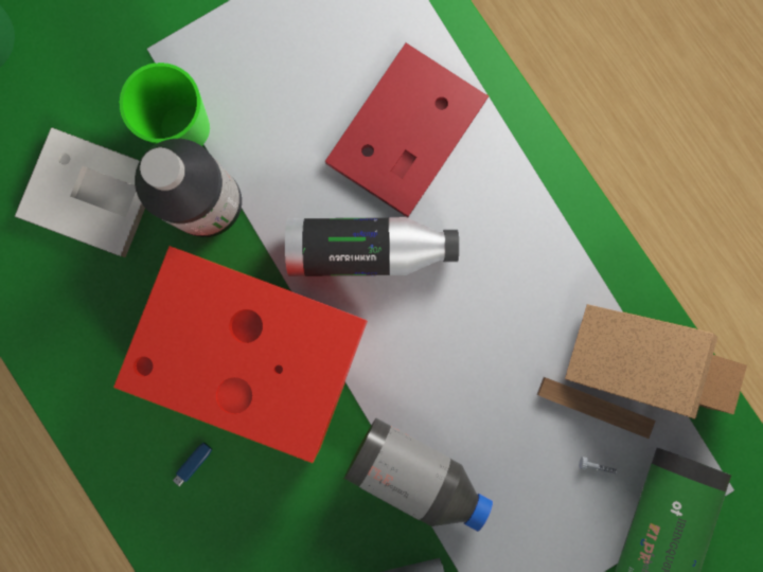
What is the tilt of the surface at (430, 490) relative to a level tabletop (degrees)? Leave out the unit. 2
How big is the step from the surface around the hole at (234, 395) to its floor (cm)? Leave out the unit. 0.4
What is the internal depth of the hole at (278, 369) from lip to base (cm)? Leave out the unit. 0.6
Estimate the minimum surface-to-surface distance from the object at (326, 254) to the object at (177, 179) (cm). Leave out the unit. 5.1
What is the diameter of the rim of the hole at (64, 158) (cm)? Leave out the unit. 1.1
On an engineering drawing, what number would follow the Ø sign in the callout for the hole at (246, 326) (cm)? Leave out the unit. 2.9
